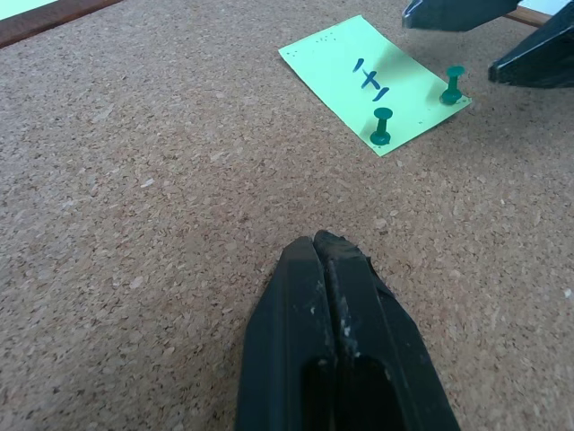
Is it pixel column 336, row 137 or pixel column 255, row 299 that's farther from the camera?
pixel column 336, row 137

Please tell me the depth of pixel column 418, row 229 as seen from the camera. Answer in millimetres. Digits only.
114

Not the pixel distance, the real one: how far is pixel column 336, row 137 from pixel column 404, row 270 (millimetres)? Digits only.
59

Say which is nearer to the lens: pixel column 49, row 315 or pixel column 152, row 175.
pixel column 49, row 315

